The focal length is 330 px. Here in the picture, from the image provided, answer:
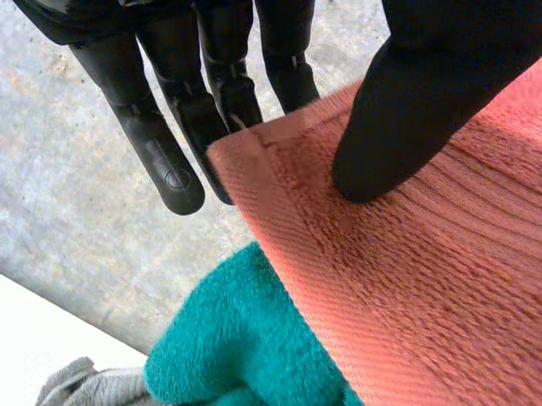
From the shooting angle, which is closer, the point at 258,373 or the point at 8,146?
the point at 258,373

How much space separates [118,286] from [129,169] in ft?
0.657

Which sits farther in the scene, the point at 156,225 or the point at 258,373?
the point at 156,225

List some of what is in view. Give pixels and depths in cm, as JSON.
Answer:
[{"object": "teal towel", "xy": [237, 338], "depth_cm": 16.2}]

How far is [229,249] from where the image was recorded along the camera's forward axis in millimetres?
581

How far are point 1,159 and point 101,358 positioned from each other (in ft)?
1.123

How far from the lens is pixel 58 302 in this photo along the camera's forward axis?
55.0cm

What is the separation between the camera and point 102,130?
0.515 meters

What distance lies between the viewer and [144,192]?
0.542 metres

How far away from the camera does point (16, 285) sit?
1.712 feet

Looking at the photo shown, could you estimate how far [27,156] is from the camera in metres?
0.505

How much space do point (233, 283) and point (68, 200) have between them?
478 millimetres

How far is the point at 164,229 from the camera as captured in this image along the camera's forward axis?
1.828 feet

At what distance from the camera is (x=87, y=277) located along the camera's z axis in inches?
21.70

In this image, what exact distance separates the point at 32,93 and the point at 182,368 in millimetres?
504

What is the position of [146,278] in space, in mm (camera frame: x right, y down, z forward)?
(-215, 125, 567)

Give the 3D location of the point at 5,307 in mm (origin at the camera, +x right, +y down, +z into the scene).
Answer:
(-396, 151, 490)
